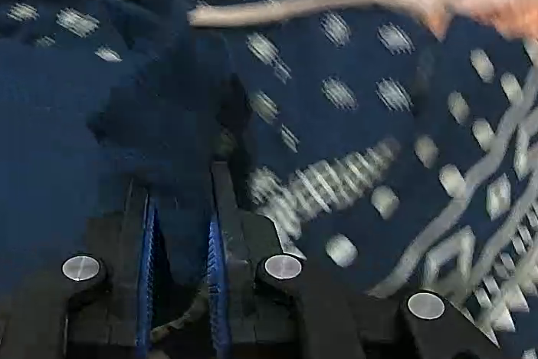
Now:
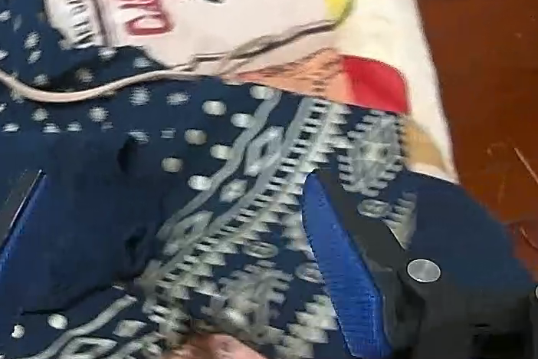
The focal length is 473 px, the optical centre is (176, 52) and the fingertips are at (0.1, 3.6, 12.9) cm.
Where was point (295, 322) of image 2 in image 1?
out of view
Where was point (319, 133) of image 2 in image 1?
out of view
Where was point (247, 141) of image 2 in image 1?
[515, 122]
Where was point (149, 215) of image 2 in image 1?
[372, 229]
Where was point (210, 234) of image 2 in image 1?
[483, 271]
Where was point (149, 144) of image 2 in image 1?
[360, 109]
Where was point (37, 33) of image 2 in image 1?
out of view
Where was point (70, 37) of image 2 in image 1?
out of view
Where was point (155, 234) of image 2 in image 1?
[395, 266]
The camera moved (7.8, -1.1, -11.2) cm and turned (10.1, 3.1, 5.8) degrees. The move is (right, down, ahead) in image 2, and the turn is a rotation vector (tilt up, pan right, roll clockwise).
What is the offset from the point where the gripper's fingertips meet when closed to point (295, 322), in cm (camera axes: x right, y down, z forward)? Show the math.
In image 1: out of view, so can't triangulate
Depth ≈ 16.3 cm
Right of the camera ≈ 4.8 cm
Down from the camera ≈ 10.8 cm
From the fingertips = (right, down, depth) - fingertips = (4.8, 10.8, 16.3) - (0.1, 3.6, 12.9) = (4.7, 7.2, 3.4) cm
Between the fingers? no
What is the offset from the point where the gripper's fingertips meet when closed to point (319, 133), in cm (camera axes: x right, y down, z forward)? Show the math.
In image 1: out of view, so can't triangulate
Depth ≈ 24.0 cm
Right of the camera ≈ 7.6 cm
Down from the camera ≈ 4.3 cm
From the fingertips = (right, down, depth) - fingertips = (7.6, 4.3, 24.0) - (0.1, 3.6, 12.9) = (7.5, 0.7, 11.1) cm
Between the fingers? no
